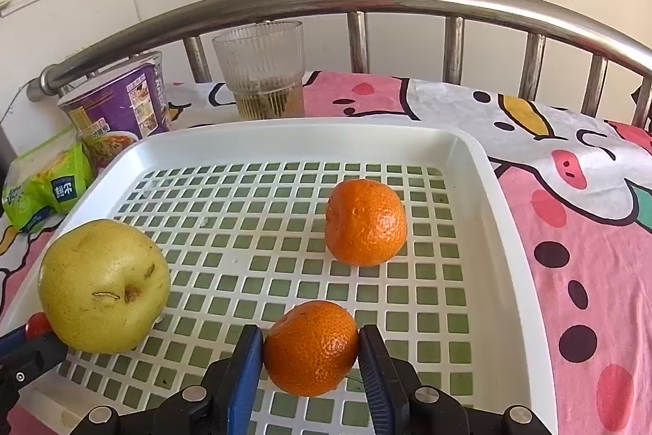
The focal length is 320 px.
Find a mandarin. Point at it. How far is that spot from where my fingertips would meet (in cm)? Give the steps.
Where the fingertips would meet: at (309, 340), depth: about 12.9 cm
Mandarin: at (310, 349), depth: about 10.7 cm
Forward = object depth - fingertip depth = 10.7 - 12.9 = -2.2 cm
Right of the fingertips: about 0.0 cm
Down from the fingertips: about -0.3 cm
Straight-line distance = sqrt(forward^2 + right^2 + down^2) = sqrt((-2.2)^2 + 0.0^2 + (-0.3)^2) = 2.2 cm
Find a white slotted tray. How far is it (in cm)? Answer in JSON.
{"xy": [232, 201], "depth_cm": 22.6}
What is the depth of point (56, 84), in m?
0.514
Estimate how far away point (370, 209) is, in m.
0.146
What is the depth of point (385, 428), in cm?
7.3
